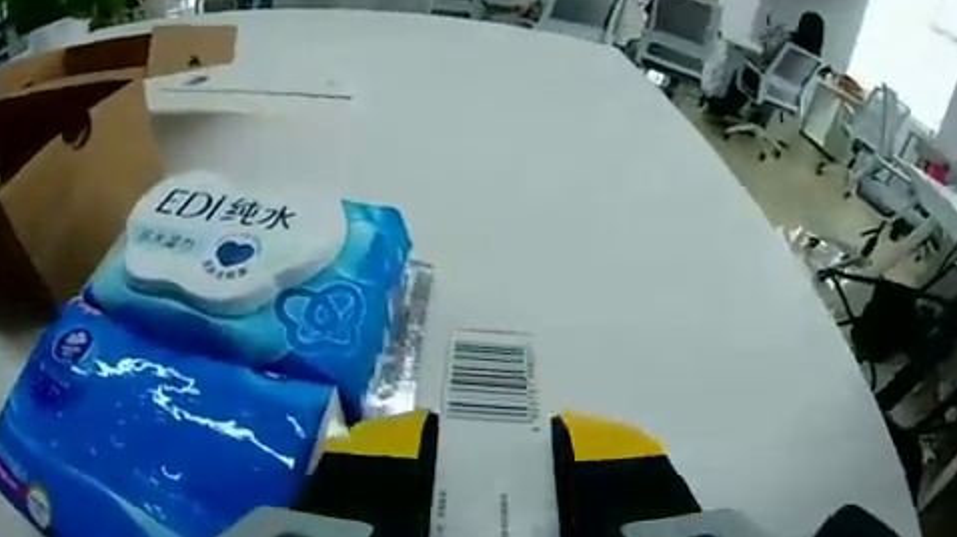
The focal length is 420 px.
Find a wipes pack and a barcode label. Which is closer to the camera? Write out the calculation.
Wipes pack: pixel (279, 283), depth ≈ 14.1 cm
Barcode label: pixel (489, 369), depth ≈ 19.9 cm
Comparison: 14.1 < 19.9
Closer: wipes pack
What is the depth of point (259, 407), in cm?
10.8
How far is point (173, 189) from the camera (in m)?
0.167
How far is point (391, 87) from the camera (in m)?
0.481
